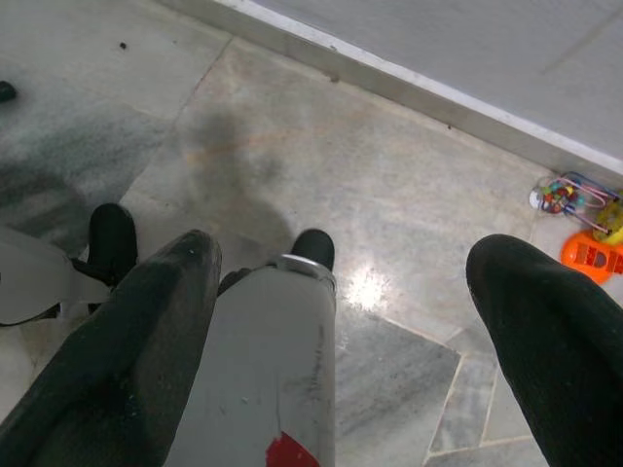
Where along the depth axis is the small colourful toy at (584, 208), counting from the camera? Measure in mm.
The small colourful toy at (584, 208) is at a depth of 620 millimetres.
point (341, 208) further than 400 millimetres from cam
yes
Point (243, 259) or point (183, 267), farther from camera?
Looking at point (243, 259) and point (183, 267), the one further back is point (243, 259).
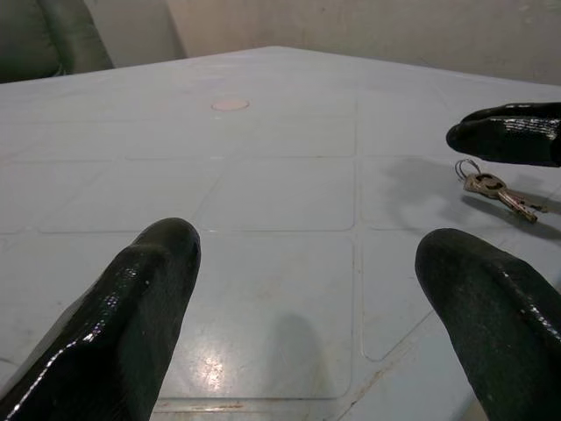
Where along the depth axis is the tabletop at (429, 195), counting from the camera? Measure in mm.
The tabletop at (429, 195) is at a depth of 252 millimetres.
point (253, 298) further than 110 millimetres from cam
yes
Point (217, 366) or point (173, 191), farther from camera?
Looking at point (217, 366) and point (173, 191), the one further back is point (173, 191).
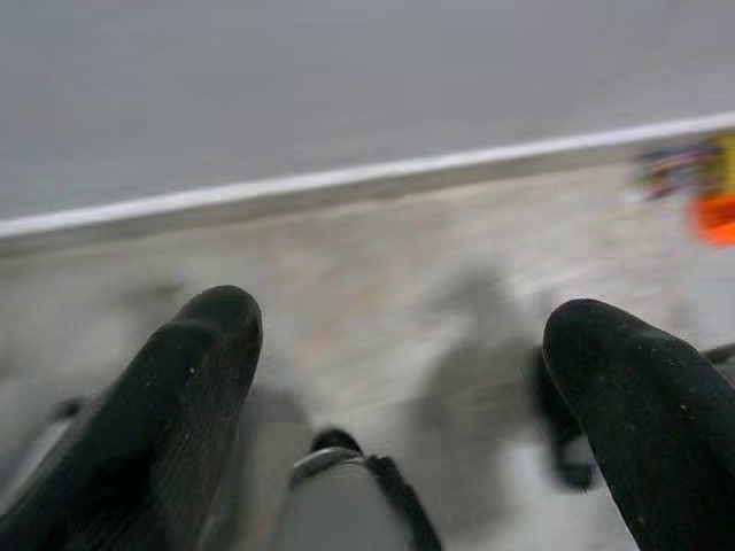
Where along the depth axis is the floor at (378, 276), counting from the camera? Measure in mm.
The floor at (378, 276) is at a depth of 677 millimetres.
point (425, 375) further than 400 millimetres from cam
yes
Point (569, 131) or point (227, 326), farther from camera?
Looking at point (569, 131) and point (227, 326), the one further back is point (569, 131).
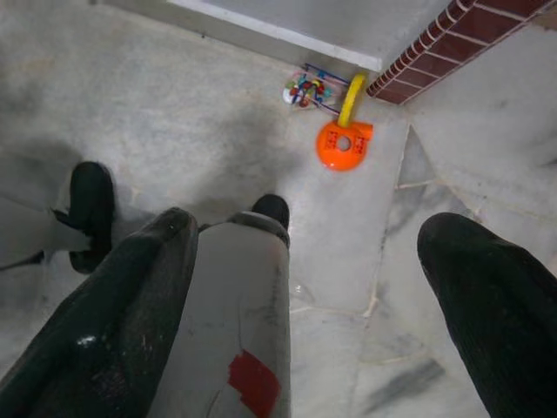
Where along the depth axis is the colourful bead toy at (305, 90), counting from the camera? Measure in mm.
The colourful bead toy at (305, 90) is at a depth of 594 millimetres.
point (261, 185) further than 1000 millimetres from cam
no
